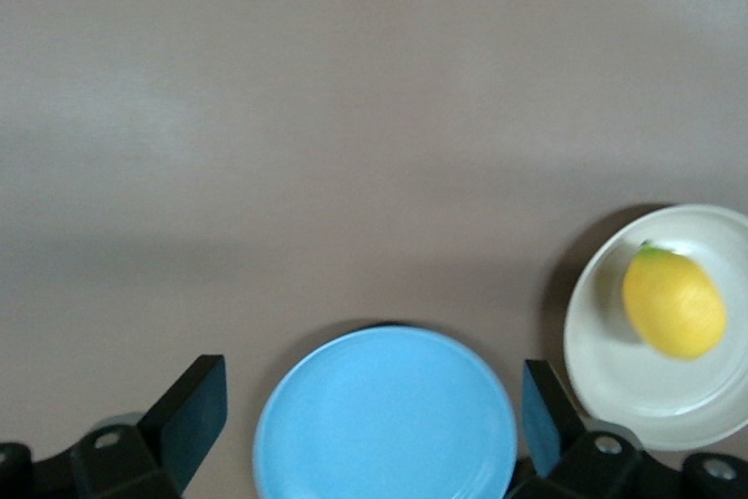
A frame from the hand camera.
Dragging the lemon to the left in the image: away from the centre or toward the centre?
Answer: Toward the centre.
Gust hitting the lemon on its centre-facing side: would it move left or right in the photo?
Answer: Right.
